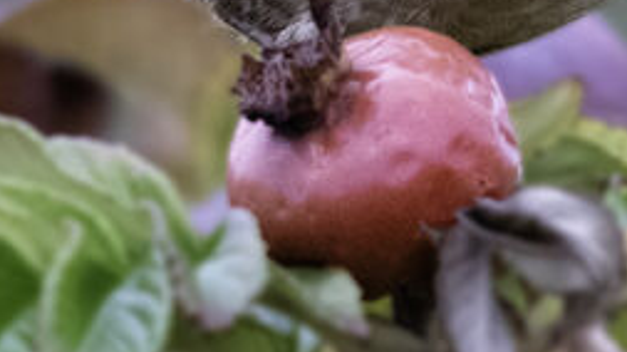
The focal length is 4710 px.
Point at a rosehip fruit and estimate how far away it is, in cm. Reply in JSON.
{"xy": [380, 157], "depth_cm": 37.9}
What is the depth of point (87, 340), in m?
0.395
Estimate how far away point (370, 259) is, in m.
0.386
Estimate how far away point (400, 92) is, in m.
0.382
